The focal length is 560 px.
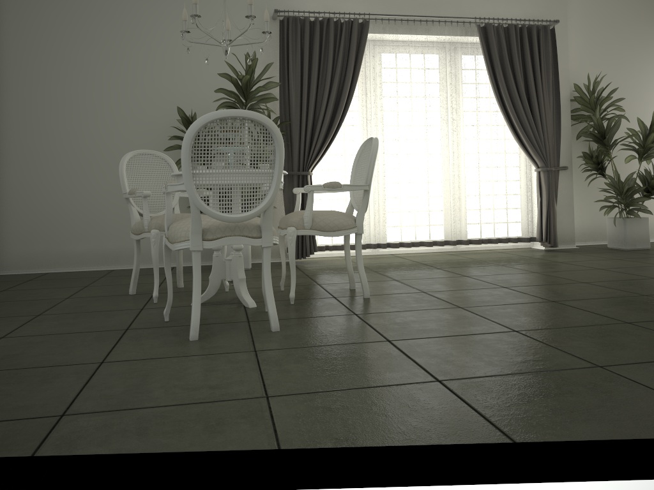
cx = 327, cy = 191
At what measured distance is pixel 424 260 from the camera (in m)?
5.77

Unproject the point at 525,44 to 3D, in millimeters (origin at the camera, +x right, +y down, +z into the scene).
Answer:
(2251, -1670, 6381)

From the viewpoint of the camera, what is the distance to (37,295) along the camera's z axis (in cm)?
414

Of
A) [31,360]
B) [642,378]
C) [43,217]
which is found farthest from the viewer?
[43,217]

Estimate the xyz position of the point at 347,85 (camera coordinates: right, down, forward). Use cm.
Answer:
(22, -112, 596)

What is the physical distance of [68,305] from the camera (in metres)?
3.66

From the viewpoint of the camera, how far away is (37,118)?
18.5ft

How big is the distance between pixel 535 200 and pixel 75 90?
519cm

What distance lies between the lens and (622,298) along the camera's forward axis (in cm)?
335

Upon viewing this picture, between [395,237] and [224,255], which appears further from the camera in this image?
[395,237]

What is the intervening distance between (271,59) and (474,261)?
300 centimetres

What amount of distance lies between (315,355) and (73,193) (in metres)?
4.28

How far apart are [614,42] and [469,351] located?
6.38 meters

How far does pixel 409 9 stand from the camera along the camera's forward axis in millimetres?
6408

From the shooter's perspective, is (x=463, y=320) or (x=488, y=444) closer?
(x=488, y=444)

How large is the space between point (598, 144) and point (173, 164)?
17.1 ft

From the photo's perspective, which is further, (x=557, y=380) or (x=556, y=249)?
(x=556, y=249)

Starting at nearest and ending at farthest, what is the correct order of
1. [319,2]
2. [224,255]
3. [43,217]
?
[224,255], [43,217], [319,2]

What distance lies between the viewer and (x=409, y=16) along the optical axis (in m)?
6.18

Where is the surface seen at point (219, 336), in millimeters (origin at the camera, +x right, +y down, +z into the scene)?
(-509, 686, 2668)

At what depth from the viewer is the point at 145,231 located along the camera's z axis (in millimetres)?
3754

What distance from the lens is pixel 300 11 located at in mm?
5961

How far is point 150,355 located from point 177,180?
133 centimetres
